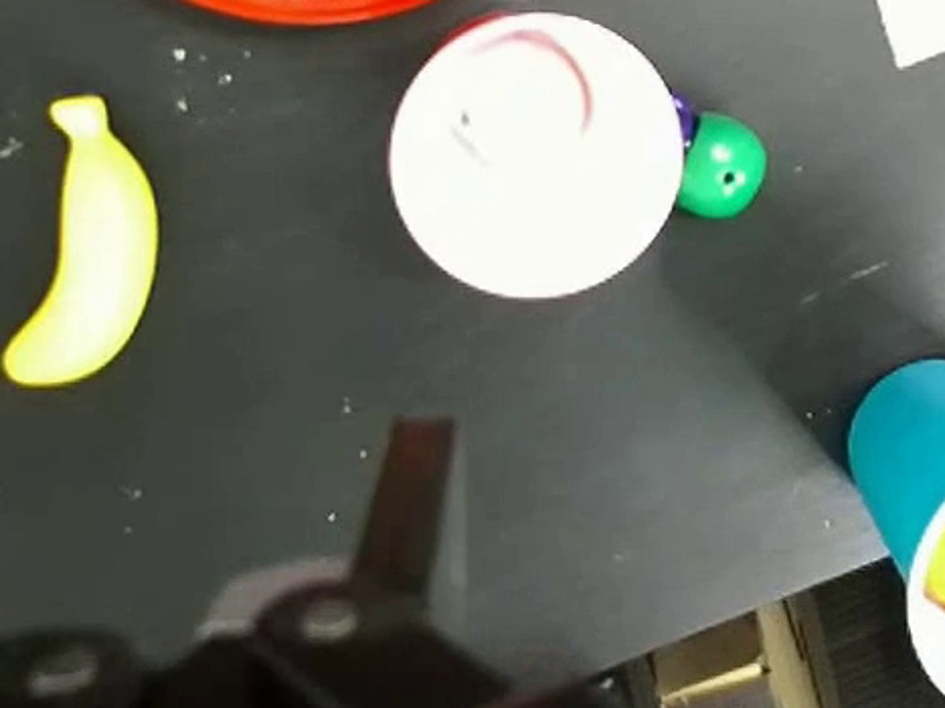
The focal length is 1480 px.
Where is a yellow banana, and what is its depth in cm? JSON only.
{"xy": [75, 332], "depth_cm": 46.9}
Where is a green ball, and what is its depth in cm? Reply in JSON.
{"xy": [723, 164], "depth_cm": 48.3}
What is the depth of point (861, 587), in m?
1.422
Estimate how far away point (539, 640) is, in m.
0.552
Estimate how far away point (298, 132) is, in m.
0.487
